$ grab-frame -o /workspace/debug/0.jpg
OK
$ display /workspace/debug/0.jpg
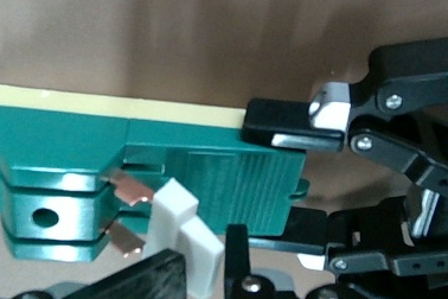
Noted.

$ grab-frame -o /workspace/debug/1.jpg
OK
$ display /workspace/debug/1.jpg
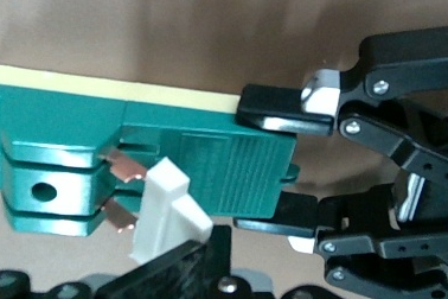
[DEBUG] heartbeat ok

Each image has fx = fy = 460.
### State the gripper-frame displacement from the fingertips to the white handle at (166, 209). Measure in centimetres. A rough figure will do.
1 centimeter left, then 2 centimeters up, then 1 centimeter back

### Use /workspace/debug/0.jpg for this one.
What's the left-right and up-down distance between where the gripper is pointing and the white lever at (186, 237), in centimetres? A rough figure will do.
0 centimeters left, then 2 centimeters up

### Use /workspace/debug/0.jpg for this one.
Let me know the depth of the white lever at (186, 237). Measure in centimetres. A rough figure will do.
14 centimeters

